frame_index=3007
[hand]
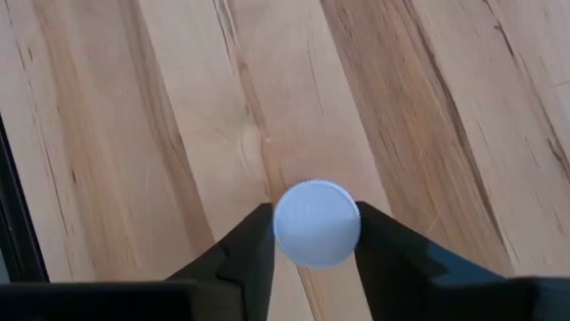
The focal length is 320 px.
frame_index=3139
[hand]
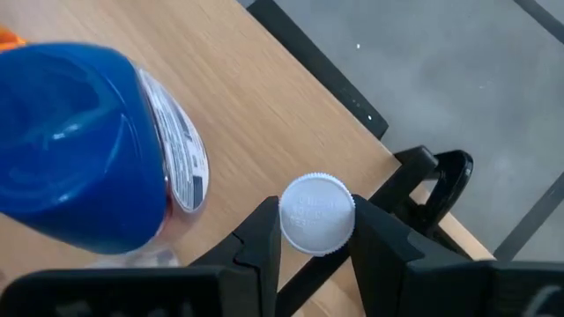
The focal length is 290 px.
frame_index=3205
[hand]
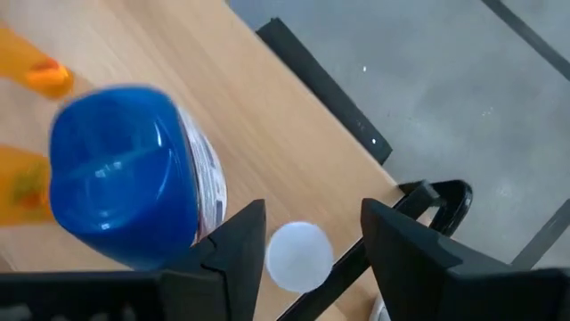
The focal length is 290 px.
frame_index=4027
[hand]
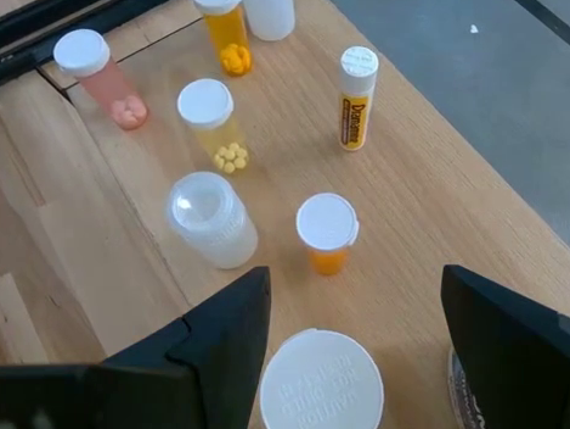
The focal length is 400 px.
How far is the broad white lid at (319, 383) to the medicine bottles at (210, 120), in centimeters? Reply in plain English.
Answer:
They're about 12.7 centimeters apart.
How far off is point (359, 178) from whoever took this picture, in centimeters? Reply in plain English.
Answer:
About 24.1 centimeters.
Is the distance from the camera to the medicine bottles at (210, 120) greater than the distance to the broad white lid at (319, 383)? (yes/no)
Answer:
yes
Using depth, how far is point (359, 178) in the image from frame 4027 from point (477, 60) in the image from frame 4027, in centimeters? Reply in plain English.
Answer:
Somewhere around 150.9 centimeters.
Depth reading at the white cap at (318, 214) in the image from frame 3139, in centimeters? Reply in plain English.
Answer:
Roughly 9.4 centimeters.
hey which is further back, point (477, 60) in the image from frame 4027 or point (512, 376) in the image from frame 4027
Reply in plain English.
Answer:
That would be point (477, 60) in the image from frame 4027.
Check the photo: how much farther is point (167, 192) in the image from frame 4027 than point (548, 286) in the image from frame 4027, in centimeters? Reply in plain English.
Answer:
My estimate is 4.5 centimeters.
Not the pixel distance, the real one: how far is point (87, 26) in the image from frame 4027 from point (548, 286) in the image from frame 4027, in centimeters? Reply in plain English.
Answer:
Approximately 54.9 centimeters.
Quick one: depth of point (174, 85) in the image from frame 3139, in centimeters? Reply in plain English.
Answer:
I'd estimate 16.4 centimeters.
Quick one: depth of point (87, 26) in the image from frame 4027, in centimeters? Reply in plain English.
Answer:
Depth: 49.5 centimeters.
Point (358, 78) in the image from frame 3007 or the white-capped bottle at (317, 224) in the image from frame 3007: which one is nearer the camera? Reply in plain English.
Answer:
The white-capped bottle at (317, 224) in the image from frame 3007.
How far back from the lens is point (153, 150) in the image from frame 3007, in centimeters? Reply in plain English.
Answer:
The depth is 16.4 centimeters.
